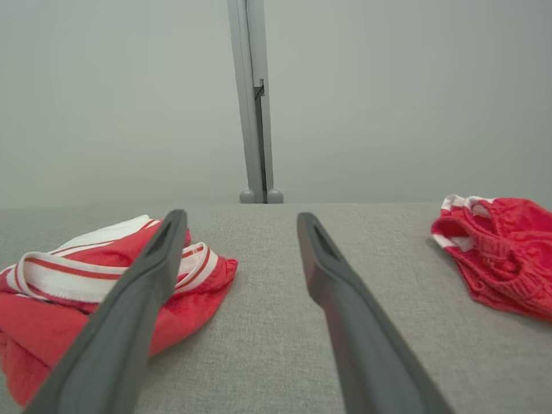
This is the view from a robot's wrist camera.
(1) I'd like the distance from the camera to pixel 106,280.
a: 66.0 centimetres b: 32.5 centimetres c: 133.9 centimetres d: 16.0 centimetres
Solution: d
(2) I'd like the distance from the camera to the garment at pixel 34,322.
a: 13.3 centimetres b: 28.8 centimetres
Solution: a
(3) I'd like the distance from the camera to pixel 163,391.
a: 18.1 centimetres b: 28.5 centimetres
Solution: a
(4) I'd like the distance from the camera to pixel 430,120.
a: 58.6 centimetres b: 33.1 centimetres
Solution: a
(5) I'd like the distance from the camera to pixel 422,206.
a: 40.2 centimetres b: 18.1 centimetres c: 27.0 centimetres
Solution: a
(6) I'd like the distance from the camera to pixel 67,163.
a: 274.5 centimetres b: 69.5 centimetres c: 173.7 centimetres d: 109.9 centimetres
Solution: b
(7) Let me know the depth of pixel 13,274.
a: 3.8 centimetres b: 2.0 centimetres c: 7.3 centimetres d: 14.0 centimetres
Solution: d
